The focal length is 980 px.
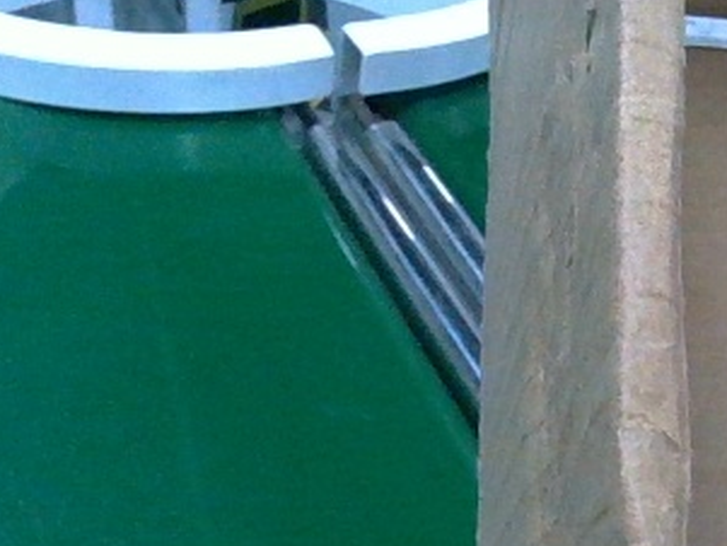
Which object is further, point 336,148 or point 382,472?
point 336,148

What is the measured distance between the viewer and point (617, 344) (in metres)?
0.074

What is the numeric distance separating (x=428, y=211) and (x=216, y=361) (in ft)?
0.497

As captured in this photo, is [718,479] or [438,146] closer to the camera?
[718,479]

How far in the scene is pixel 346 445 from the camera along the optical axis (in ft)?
1.475

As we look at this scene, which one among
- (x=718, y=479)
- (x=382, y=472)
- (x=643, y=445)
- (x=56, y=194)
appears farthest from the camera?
(x=56, y=194)

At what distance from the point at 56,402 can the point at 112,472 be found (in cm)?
5.2

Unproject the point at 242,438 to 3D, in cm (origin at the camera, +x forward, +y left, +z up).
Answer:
(45.7, 5.5, -7.7)

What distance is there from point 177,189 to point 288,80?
93mm

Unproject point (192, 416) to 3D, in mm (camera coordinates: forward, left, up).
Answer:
(468, 79, -68)

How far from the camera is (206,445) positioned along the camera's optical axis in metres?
0.455

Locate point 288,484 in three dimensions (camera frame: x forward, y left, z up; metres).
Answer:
(0.434, 0.033, -0.094)

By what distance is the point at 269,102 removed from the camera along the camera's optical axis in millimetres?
622

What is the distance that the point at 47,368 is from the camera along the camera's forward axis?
0.493 m

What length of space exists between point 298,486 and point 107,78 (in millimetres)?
306

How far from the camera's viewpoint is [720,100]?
1.049ft

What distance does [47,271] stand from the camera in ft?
1.787

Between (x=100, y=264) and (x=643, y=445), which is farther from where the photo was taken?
(x=100, y=264)

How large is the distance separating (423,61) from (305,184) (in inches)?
4.34

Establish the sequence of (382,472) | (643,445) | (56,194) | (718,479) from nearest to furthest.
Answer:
(643,445) → (718,479) → (382,472) → (56,194)

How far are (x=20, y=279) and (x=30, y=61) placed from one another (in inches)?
6.03

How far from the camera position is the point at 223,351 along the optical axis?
50.0cm

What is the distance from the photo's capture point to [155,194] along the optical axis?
0.600 metres
